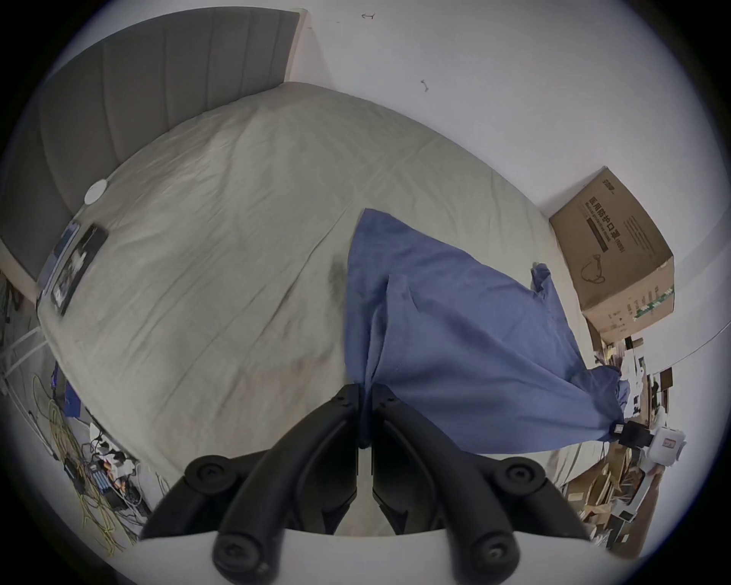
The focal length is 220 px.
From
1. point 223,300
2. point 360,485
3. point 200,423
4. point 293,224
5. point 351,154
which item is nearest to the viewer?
point 200,423

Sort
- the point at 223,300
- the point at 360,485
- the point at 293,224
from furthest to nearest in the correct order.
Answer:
the point at 293,224 > the point at 223,300 > the point at 360,485

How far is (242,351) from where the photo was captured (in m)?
0.190

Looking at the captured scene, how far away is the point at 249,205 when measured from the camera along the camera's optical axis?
265mm

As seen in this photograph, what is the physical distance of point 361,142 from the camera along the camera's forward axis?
0.445 meters

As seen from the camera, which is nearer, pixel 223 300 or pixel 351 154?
pixel 223 300

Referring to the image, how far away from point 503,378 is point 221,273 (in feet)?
1.336

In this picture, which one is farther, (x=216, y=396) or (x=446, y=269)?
(x=446, y=269)

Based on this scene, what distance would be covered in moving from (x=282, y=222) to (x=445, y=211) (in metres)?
0.328

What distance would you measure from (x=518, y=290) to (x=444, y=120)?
0.802 meters

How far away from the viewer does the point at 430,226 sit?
373 mm

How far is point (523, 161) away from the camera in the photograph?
0.705 m

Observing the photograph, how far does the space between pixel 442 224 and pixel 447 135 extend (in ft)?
2.305

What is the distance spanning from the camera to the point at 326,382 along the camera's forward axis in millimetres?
207

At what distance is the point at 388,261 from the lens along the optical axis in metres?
0.285

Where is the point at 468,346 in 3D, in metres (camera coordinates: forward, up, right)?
(0.266, -0.071, 0.137)

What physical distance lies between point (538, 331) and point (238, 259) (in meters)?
0.539

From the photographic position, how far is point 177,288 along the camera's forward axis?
0.187 m

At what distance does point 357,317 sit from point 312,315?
0.051m

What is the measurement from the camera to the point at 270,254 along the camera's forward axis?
24.6cm

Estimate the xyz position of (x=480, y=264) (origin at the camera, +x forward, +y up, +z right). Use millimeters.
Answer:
(363, 53, 212)

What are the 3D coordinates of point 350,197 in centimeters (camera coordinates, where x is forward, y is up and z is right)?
(33.6, 15.9, -2.5)

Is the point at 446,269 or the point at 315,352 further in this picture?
the point at 446,269
